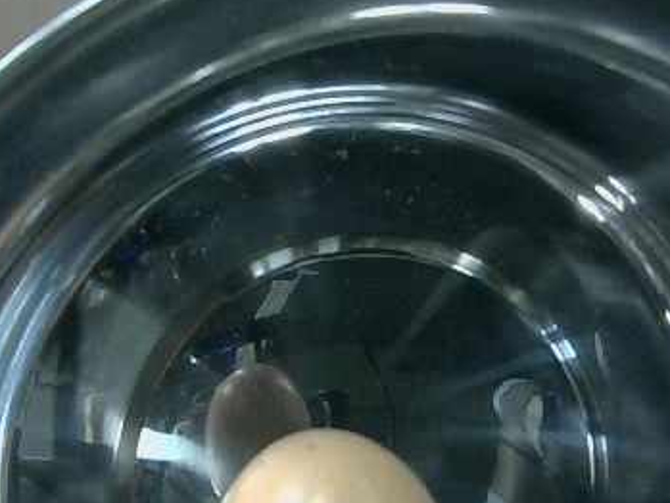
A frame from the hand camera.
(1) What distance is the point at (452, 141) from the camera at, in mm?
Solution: Approx. 222 millimetres.
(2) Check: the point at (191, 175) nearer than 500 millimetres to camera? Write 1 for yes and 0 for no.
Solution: 1
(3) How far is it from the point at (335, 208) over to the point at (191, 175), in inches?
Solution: Approx. 1.8 inches.
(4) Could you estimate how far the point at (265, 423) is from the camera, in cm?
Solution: Approx. 23.2 centimetres.
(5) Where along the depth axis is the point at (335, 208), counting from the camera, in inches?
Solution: Approx. 9.3 inches.
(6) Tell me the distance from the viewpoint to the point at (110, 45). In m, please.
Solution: Approx. 0.148 metres.
